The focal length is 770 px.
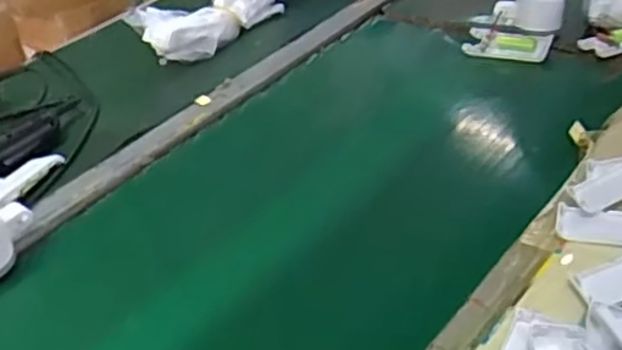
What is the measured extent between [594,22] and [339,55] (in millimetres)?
316

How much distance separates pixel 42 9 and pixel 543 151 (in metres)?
2.352

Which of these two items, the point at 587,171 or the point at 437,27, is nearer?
the point at 587,171

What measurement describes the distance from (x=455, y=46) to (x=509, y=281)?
0.448 m

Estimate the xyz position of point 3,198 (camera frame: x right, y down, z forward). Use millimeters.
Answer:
(-308, 23, 782)

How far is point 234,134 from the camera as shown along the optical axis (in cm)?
87.3

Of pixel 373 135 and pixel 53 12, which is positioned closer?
pixel 373 135

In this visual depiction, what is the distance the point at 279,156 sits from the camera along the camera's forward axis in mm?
825

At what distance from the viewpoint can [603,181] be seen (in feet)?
2.175

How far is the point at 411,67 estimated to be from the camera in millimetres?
955

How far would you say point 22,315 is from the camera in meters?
0.702

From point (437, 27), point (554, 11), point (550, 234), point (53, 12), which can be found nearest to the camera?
point (550, 234)

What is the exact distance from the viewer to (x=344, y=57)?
99.6cm

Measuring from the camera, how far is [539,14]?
93.2 centimetres

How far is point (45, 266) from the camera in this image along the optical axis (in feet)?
2.465

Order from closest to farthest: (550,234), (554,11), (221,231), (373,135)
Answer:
(550,234) < (221,231) < (373,135) < (554,11)

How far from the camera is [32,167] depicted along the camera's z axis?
0.834 metres

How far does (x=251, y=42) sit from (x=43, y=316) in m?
0.487

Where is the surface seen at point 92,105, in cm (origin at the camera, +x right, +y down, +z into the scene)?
(-26.9, -8.6, 96.0)

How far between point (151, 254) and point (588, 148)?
1.431 feet

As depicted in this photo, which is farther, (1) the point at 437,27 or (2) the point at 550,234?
(1) the point at 437,27

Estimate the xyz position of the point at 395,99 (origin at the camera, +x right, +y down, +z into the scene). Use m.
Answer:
(0.099, -0.088, 0.900)

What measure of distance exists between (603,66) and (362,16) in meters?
0.348
